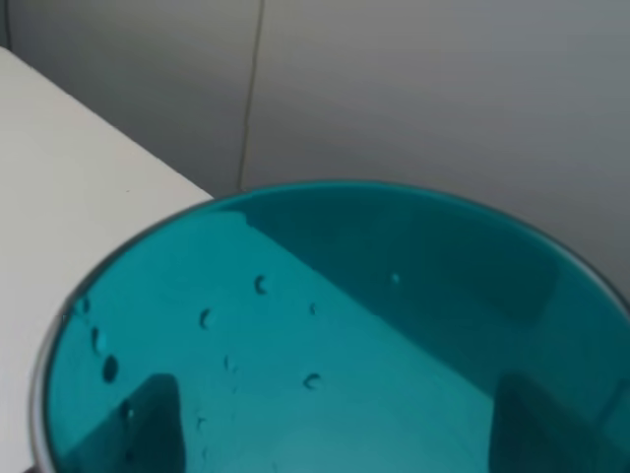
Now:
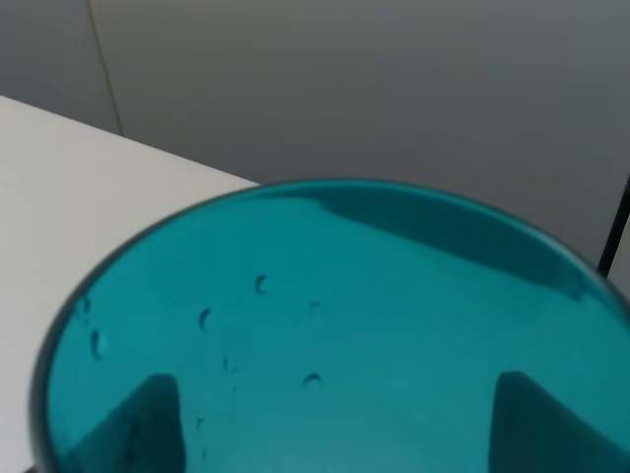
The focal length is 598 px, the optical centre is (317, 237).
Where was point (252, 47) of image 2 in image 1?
[378, 174]
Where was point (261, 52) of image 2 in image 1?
[384, 180]
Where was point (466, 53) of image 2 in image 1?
[558, 233]
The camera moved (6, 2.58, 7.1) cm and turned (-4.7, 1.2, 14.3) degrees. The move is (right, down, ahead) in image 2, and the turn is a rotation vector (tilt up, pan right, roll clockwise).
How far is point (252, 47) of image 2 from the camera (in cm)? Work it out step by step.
Same point in image 1: (378, 174)
Lens distortion: small
Corrected for the turn = (378, 174) rotated by (4.7, -1.2, -14.3) degrees = (342, 113)
Shift in x = 342 - 252 = 90 px
Pixels from centre = 342 - 317 = 25 px
Depth = (focal length * move right - pixels from centre * move ahead) / shift = (598 * 6 - 25 * 7.1) / 90 = (3588 - 177.5) / 90 = 3410.5 / 90 = 37.9 cm
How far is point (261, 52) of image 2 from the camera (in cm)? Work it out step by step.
Same point in image 1: (384, 180)
Lens distortion: small
Corrected for the turn = (384, 180) rotated by (4.7, -1.2, -14.3) degrees = (350, 117)
Shift in x = 350 - 261 = 89 px
Pixels from centre = 350 - 317 = 33 px
Depth = (focal length * move right - pixels from centre * move ahead) / shift = (598 * 6 - 33 * 7.1) / 89 = (3588 - 234.3) / 89 = 3353.7 / 89 = 37.7 cm
